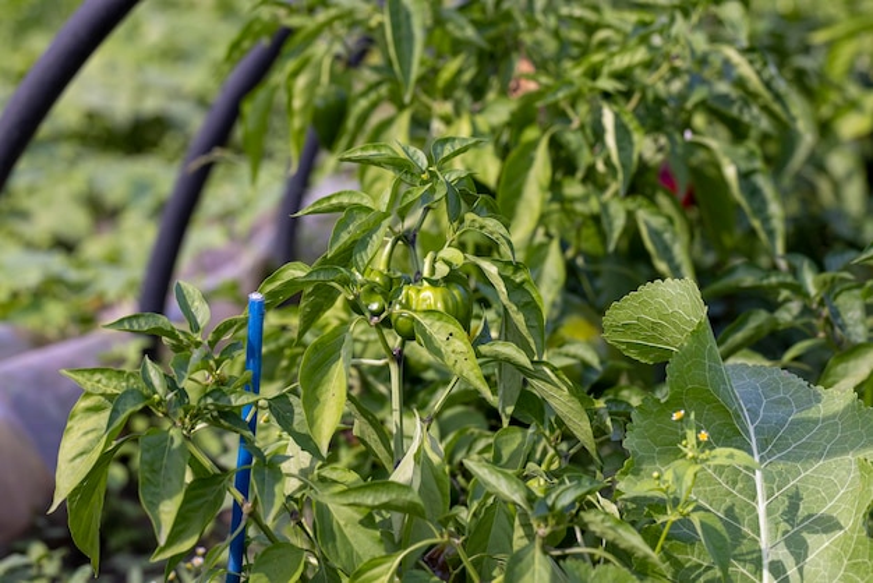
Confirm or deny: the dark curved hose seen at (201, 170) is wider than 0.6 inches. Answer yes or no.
Yes.

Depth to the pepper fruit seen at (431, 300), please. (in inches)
43.0 inches.

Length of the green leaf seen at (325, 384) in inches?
3.3 inches.

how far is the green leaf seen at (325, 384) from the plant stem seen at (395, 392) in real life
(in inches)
2.6 inches.

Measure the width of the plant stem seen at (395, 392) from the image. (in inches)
0.3 inches.

